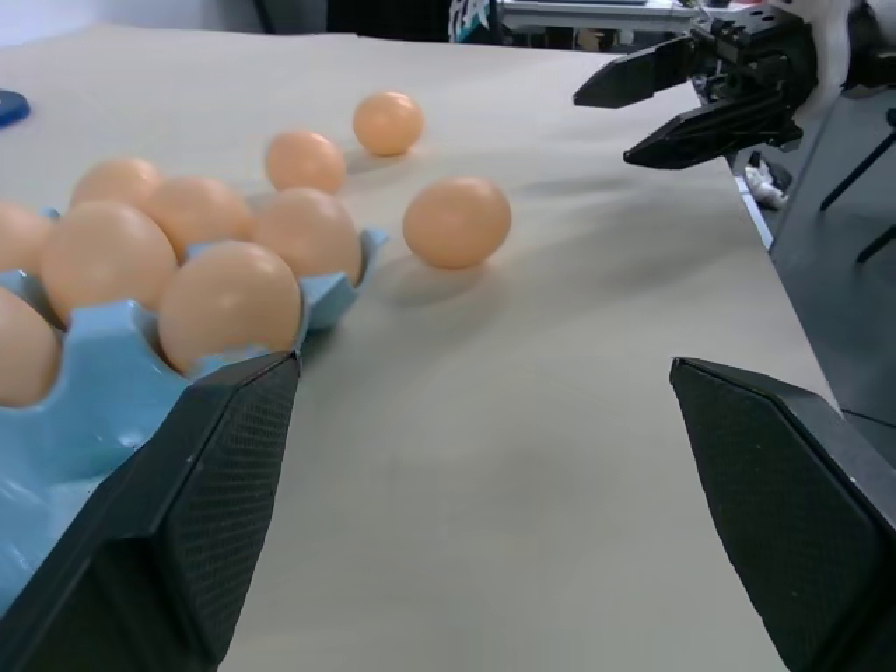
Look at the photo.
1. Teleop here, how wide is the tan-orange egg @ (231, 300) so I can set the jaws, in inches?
1.6
